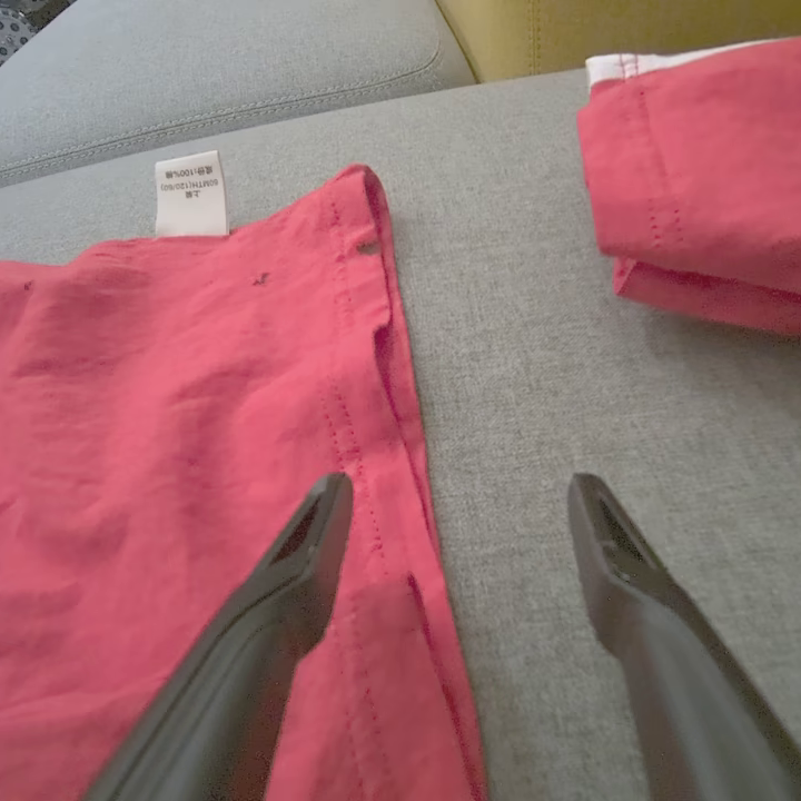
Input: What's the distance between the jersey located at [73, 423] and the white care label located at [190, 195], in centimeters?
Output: 10.4 cm
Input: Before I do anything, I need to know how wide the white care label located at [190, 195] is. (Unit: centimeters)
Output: 2.6 cm
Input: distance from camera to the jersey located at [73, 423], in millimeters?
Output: 149 mm
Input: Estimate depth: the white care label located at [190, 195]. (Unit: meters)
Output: 0.203 m
